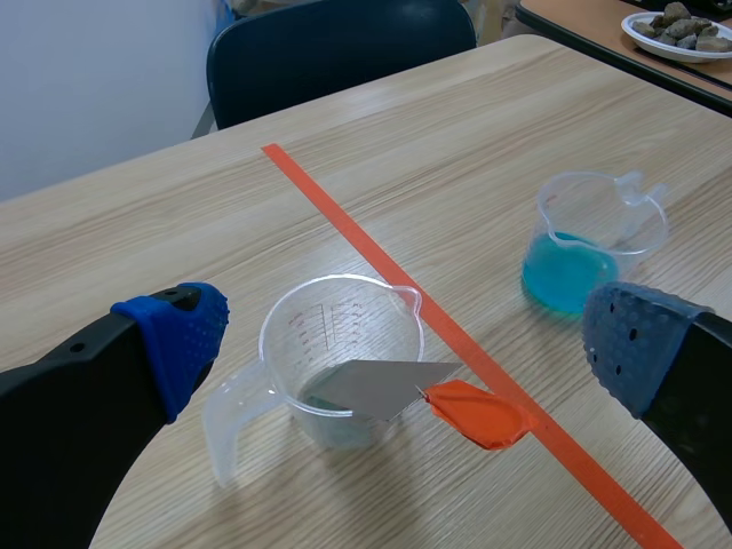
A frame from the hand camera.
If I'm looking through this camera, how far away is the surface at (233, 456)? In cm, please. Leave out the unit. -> 30.5
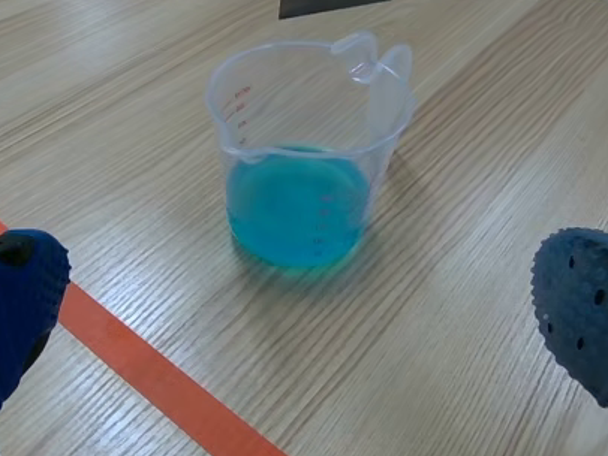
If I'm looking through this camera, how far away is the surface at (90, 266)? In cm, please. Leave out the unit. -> 30.3
